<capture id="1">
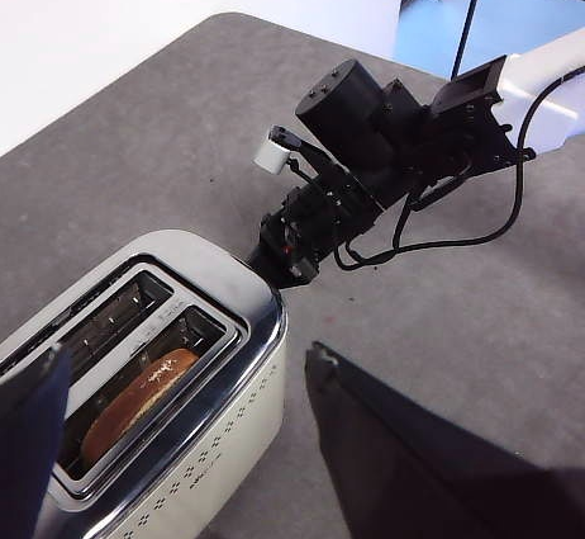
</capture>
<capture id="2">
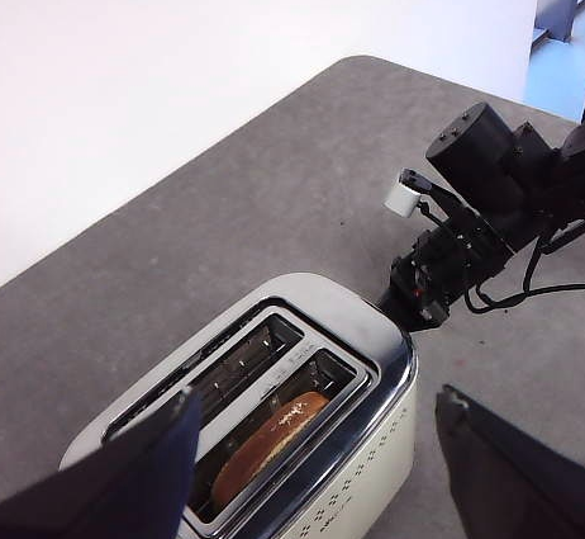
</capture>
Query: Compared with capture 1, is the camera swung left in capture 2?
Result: yes
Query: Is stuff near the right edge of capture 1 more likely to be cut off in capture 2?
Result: yes
